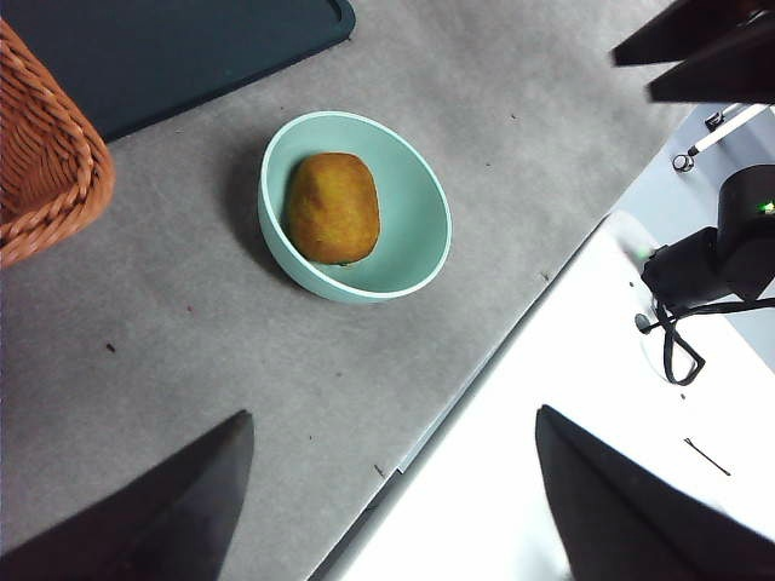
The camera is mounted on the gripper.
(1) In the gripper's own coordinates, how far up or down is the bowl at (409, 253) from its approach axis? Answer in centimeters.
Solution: down: 3.0 cm
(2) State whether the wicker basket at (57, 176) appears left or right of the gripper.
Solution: left
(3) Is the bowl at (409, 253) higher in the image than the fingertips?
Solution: yes
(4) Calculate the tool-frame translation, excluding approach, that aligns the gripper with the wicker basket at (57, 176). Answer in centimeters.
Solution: left: 15.1 cm; up: 3.3 cm
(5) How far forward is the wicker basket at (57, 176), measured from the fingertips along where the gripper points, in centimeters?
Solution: 14.2 cm
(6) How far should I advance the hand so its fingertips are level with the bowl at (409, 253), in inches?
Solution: 9.2 in
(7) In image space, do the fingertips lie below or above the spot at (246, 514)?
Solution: above
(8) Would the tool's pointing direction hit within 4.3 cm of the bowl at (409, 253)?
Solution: yes
